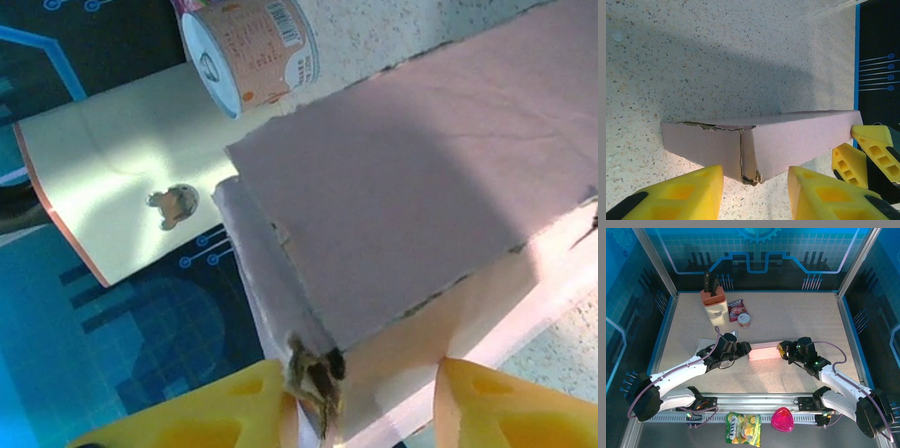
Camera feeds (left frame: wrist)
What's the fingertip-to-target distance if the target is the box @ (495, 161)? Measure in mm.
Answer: 49 mm
